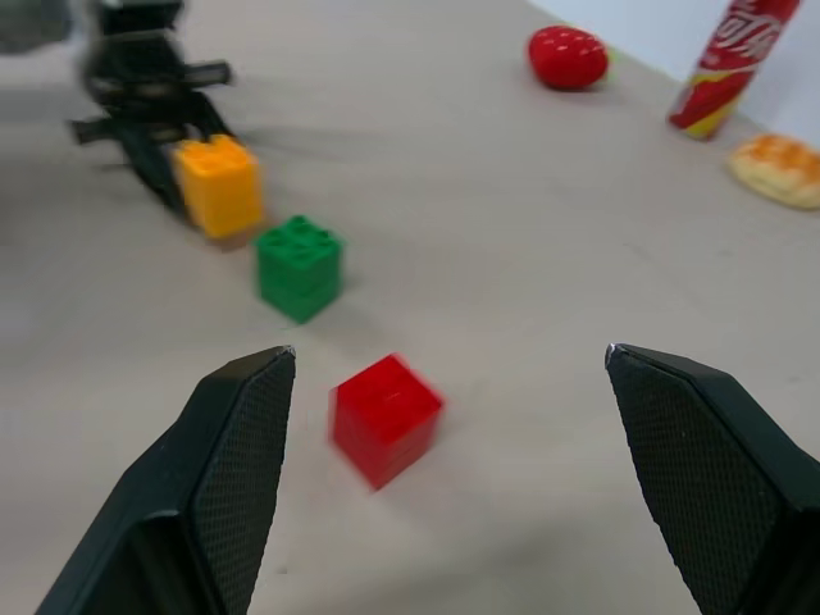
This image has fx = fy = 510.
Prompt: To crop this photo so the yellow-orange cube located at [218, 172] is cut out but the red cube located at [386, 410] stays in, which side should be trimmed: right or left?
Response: left

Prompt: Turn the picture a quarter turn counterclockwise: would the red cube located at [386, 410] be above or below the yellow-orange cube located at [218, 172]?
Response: above

